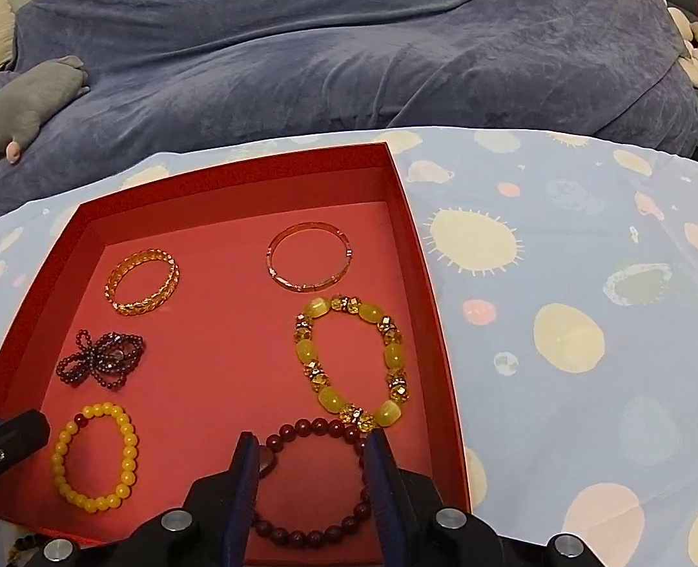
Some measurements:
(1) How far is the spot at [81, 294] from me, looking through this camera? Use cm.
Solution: About 25.5 cm.
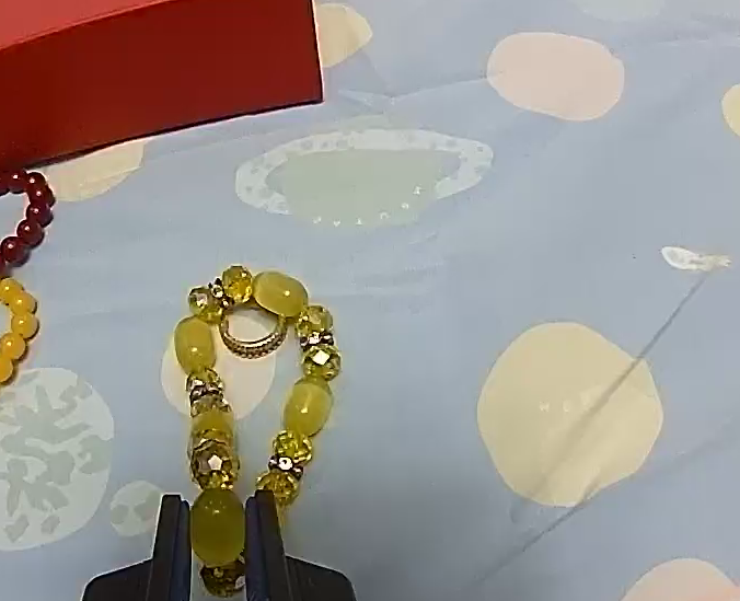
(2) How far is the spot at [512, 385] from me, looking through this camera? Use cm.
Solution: About 15.9 cm.
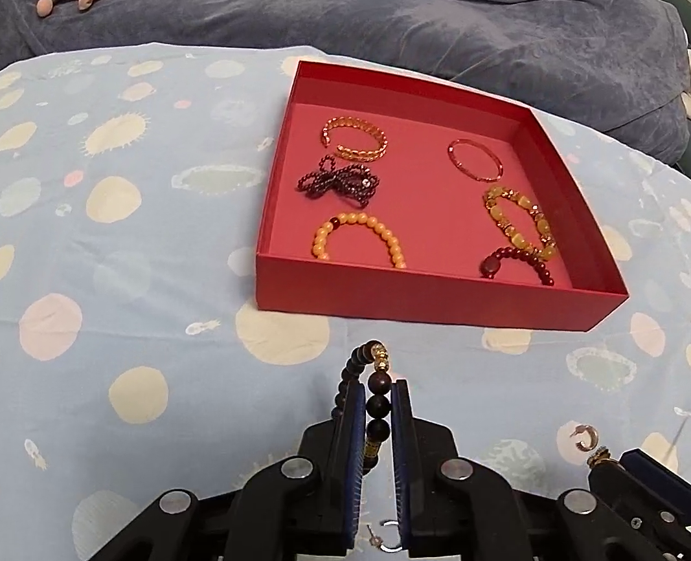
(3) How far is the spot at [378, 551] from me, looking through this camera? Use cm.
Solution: About 16.0 cm.
